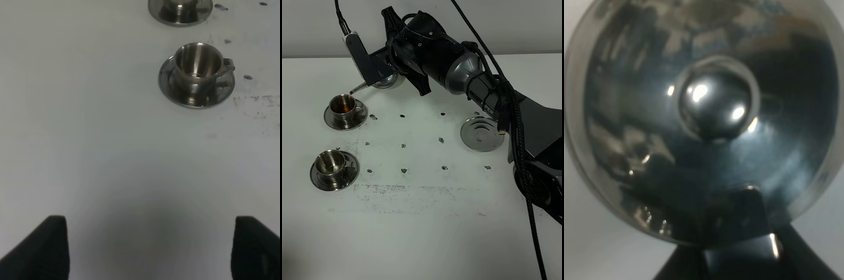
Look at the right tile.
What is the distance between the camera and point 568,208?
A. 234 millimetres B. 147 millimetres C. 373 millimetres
A
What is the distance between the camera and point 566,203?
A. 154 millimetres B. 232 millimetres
B
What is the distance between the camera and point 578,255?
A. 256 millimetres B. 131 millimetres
A
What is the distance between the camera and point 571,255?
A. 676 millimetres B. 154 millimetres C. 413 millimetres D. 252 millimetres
D
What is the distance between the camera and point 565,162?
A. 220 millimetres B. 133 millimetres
A
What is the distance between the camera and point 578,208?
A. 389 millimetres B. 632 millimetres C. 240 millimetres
C
